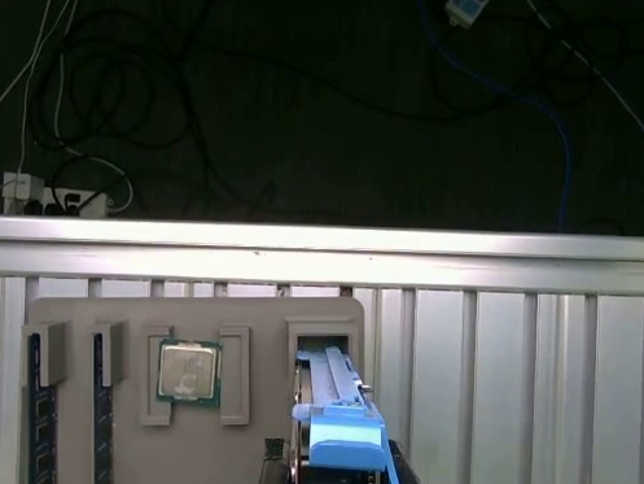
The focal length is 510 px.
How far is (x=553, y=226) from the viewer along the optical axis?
119.3 cm

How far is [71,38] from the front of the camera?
1156 millimetres

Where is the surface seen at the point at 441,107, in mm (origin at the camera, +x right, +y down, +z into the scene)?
(269, -305, 1183)

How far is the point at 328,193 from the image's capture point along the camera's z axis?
1.16 m

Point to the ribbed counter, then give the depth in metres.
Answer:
(539, 375), 0.331 metres

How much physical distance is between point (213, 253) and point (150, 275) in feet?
0.14

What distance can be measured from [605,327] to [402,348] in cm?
13.4

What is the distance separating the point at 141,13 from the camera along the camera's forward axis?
1.16m

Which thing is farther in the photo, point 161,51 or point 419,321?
point 161,51

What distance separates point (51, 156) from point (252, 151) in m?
0.46

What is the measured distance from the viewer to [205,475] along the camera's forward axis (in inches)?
12.12

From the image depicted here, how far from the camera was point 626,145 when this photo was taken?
1.21 m

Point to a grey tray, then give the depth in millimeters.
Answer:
(261, 322), 316 millimeters

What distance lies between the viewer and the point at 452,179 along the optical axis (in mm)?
1179

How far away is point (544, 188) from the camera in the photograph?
119.4 centimetres

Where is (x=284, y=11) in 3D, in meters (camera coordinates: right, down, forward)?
(-0.085, -0.517, 1.166)

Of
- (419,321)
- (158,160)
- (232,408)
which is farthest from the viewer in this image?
(158,160)

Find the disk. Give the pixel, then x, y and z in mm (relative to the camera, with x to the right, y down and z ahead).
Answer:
(338, 430), at (4, 49, 133)

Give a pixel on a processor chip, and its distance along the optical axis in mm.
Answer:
(187, 371), 299 mm

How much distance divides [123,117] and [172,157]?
0.475ft

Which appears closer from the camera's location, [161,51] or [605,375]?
[605,375]
